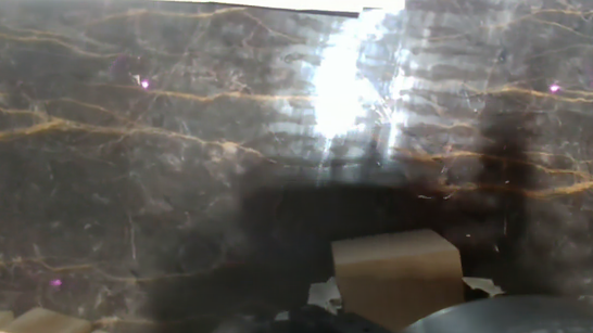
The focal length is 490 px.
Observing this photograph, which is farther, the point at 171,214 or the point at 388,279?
the point at 171,214

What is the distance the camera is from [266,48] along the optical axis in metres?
0.231

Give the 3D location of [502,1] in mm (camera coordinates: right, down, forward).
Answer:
(95, -76, 226)

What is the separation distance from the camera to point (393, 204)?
0.234 meters

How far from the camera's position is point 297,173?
0.234 meters

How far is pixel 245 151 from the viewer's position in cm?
23.4

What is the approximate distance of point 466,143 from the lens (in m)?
0.231

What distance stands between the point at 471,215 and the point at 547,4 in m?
0.103

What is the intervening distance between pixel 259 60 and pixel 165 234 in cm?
9.4

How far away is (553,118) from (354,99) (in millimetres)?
94

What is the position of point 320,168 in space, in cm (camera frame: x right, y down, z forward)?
(1.2, 0.1, 23.4)

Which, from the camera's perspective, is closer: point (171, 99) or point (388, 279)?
point (388, 279)

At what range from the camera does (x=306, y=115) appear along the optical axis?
23.2 centimetres

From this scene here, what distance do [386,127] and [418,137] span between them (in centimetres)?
1.6

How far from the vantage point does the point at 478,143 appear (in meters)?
0.231

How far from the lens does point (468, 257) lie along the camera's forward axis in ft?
0.770

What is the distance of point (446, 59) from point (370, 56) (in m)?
0.035

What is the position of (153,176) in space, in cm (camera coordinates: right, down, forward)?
(-6.8, 0.5, 23.6)

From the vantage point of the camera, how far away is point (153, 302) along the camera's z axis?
240 millimetres

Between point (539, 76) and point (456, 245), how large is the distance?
88mm
